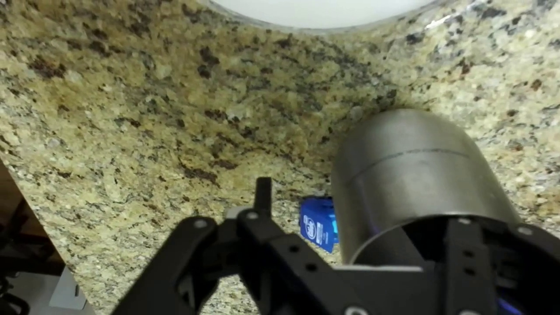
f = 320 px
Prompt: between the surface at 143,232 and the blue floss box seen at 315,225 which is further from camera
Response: The surface at 143,232.

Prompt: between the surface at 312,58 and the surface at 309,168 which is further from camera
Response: The surface at 309,168.

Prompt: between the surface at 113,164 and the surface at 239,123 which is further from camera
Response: The surface at 113,164.

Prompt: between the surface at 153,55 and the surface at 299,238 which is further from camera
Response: The surface at 153,55.

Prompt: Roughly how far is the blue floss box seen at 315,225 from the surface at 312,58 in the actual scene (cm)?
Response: 12.9 centimetres.

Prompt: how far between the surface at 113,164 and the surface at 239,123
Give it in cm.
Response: 12.2 centimetres.

